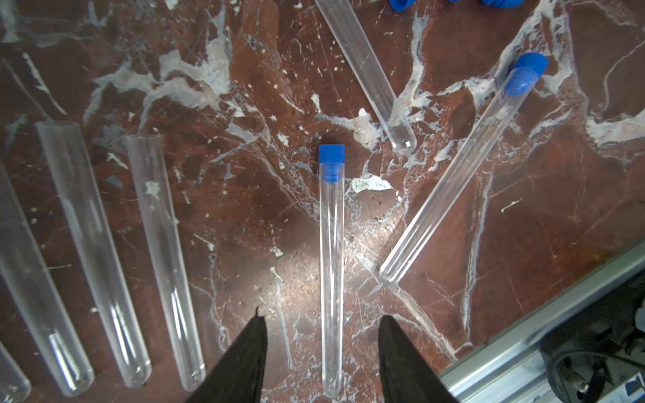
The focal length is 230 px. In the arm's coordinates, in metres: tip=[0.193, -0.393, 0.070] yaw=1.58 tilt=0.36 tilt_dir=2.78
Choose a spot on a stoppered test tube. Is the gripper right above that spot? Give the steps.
Stoppered test tube: pixel (330, 244)
Going straight down, the gripper lands at: (310, 268)
Error right in the image ≈ 0.014 m
Error up in the image ≈ 0.015 m
Image right, in the arm's axes = (cos(yaw), sin(yaw)) = (cos(1.58), sin(1.58)) = (-0.009, 1.000)
Image up, in the arm's axes = (-sin(yaw), cos(yaw)) = (-1.000, -0.009)
Move = error right × image right + error up × image up = 0.014 × (-0.009, 1.000) + 0.015 × (-1.000, -0.009) = (-0.015, 0.014) m
Target = tip + move = (0.193, -0.393) + (-0.015, 0.014) = (0.178, -0.379) m
Length of the move = √((-0.015)² + 0.014²) = 0.021 m
Lined up (within 0.02 m)? 0.021 ≥ 0.02, so no
